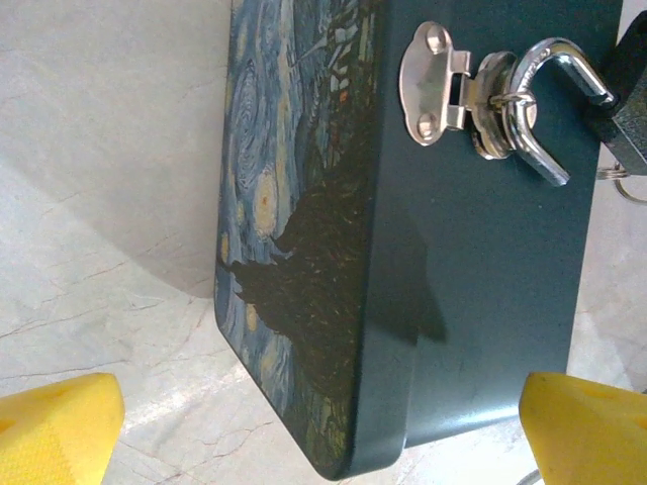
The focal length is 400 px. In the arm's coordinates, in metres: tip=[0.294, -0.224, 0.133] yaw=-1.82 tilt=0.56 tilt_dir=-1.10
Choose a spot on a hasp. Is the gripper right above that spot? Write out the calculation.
Hasp: pixel (445, 81)
Spot straight below the gripper: (321, 393)
Offset right in the picture ≈ 0.020 m
Offset up in the picture ≈ 0.069 m
Picture right, in the arm's axes = (cos(yaw), sin(yaw)) = (cos(-1.82), sin(-1.82)) = (-0.247, -0.969)
Picture up, in the arm's axes = (-sin(yaw), cos(yaw)) = (0.969, -0.247)
Move = offset right × picture right + offset up × picture up = 0.020 × (-0.247, -0.969) + 0.069 × (0.969, -0.247) = (0.062, -0.036) m
Target = tip + move = (0.294, -0.224) + (0.062, -0.036) = (0.356, -0.260) m
Length of the move = √(0.062² + (-0.036)²) = 0.072 m
Lined up (within 0.02 m)? 0.072 ≥ 0.02, so no
